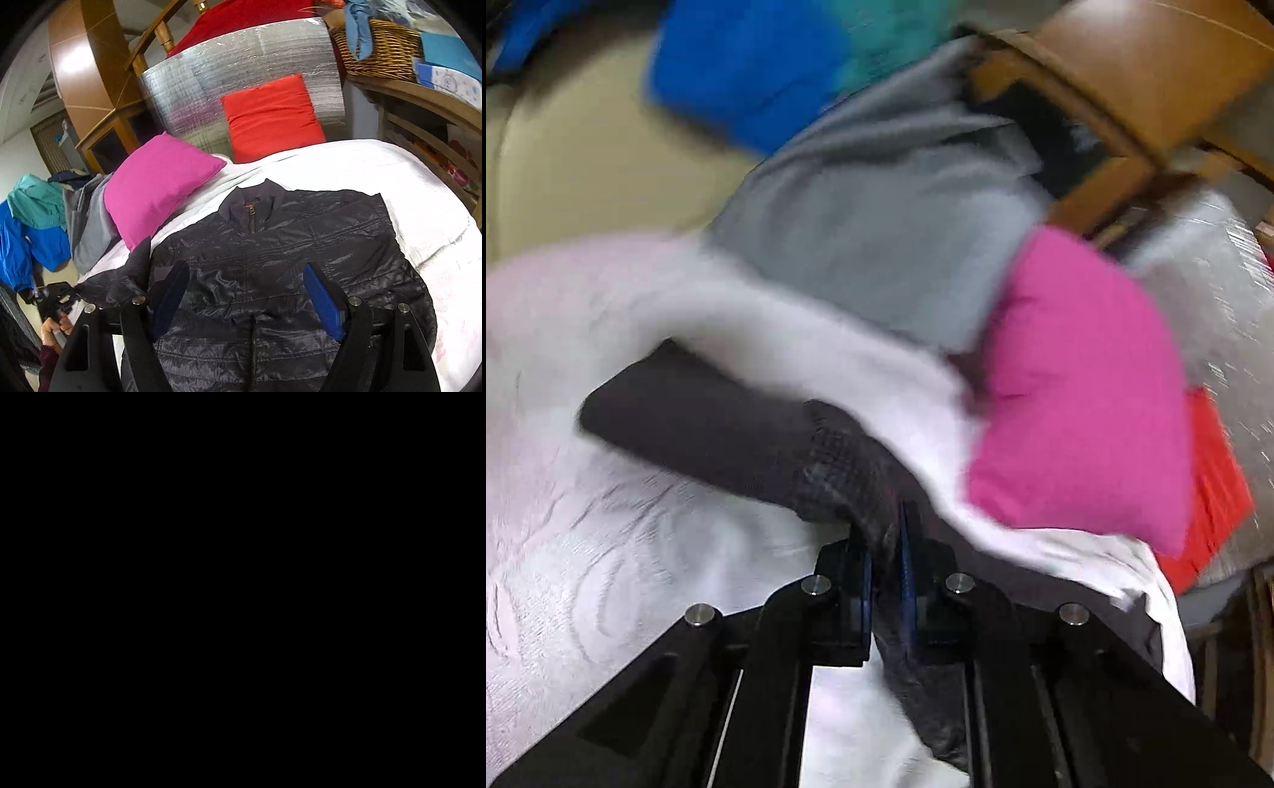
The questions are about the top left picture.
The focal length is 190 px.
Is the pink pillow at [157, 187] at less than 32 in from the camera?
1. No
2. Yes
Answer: 2. Yes
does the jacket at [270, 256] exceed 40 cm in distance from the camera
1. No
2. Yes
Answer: 1. No
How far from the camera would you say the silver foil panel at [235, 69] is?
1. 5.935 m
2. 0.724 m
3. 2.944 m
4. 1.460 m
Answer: 2. 0.724 m
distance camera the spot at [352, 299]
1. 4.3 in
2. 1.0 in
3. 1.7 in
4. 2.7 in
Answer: 4. 2.7 in
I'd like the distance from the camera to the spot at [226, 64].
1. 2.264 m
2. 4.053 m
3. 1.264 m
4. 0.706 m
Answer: 4. 0.706 m
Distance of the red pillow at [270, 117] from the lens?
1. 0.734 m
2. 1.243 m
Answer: 1. 0.734 m
